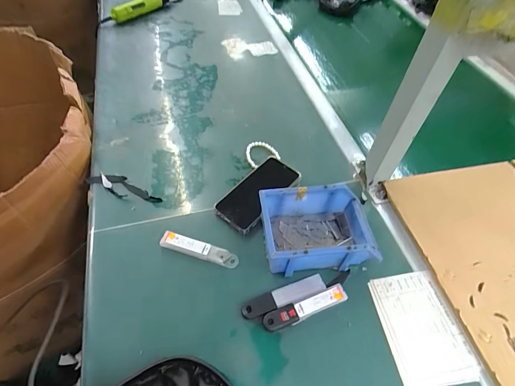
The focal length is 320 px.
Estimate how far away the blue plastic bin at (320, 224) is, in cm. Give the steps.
Edges: (264, 237), (369, 225)
True span ≈ 16.6 cm
Span in pixels = √((369 − 264)² + (237 − 225)²) = 106 px
Distance = focal length × true span ÷ span in pixels = 320 × 16.6 ÷ 106 = 50.1 cm
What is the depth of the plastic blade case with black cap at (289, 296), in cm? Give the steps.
Edges: (241, 313), (323, 281)
True span ≈ 12.9 cm
Span in pixels = √((323 − 241)² + (313 − 281)²) = 88 px
Distance = focal length × true span ÷ span in pixels = 320 × 12.9 ÷ 88 = 46.9 cm
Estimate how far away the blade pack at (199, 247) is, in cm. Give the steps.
Edges: (161, 237), (238, 262)
True span ≈ 12.8 cm
Span in pixels = √((238 − 161)² + (262 − 237)²) = 81 px
Distance = focal length × true span ÷ span in pixels = 320 × 12.8 ÷ 81 = 50.6 cm
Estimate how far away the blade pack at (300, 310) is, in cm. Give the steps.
Edges: (263, 325), (345, 292)
True span ≈ 12.6 cm
Span in pixels = √((345 − 263)² + (325 − 292)²) = 88 px
Distance = focal length × true span ÷ span in pixels = 320 × 12.6 ÷ 88 = 45.8 cm
